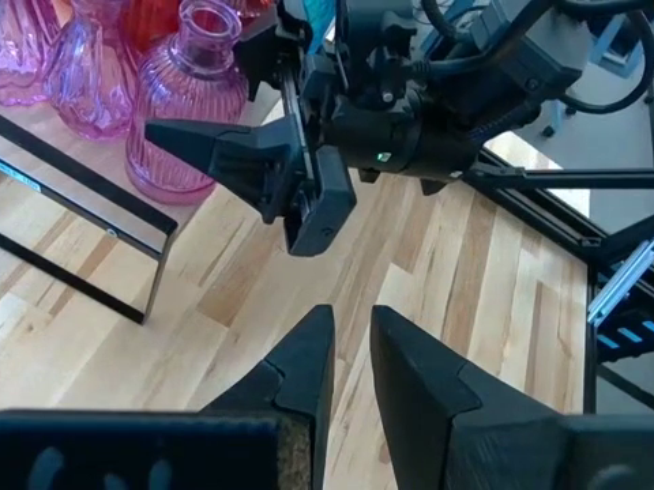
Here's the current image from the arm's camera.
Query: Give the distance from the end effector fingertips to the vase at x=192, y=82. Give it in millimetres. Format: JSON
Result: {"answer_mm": 174}
